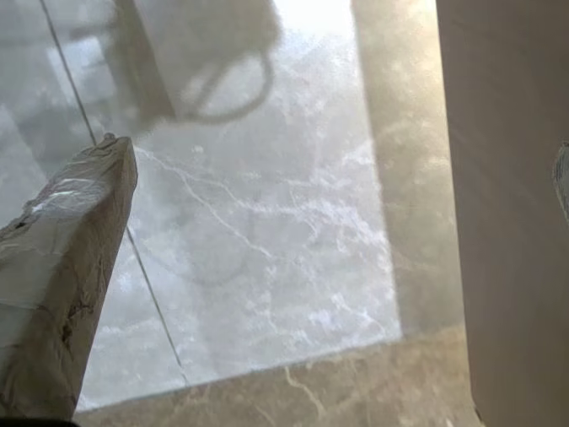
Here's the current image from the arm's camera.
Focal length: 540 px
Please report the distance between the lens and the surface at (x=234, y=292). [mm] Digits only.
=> 748
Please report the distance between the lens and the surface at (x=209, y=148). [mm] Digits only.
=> 660
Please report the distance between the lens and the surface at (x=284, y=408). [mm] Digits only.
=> 754
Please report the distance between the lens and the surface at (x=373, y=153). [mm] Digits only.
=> 678
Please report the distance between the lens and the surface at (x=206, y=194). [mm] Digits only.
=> 686
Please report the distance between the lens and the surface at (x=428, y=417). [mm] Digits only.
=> 681
